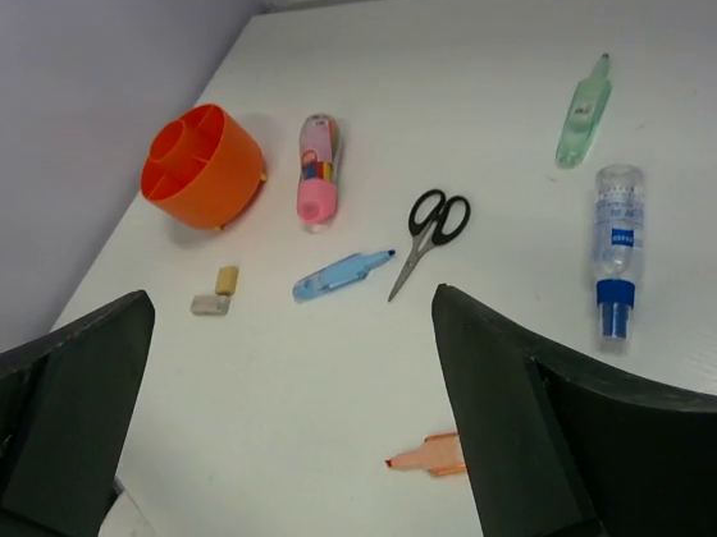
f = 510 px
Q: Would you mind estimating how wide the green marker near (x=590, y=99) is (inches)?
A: 1 in
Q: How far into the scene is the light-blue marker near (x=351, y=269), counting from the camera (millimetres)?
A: 494 mm
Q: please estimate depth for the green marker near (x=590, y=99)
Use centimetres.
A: 43 cm
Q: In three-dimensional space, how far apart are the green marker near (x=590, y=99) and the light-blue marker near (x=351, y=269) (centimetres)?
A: 26 cm
